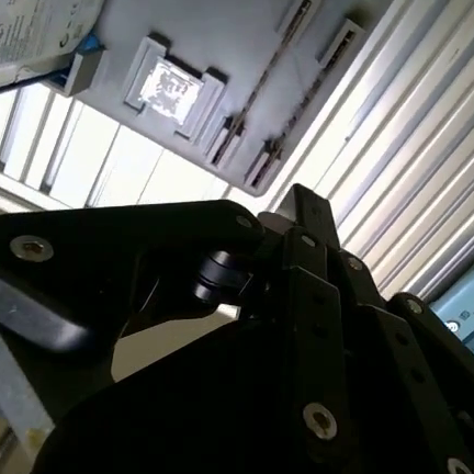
Operator: How broad is the square silver processor chip (centimeters)?
Robot: 3.8
Operator: distance from camera to the square silver processor chip (centimeters)?
Robot: 31.9
